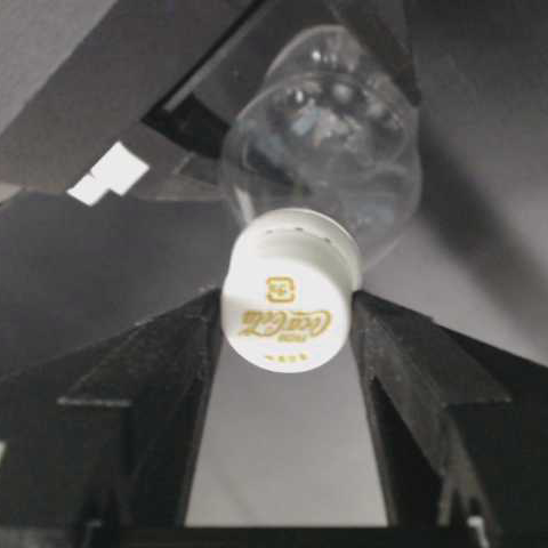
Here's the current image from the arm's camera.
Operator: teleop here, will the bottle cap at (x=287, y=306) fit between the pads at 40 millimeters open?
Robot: Yep.
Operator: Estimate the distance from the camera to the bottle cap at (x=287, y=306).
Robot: ~153 millimeters.
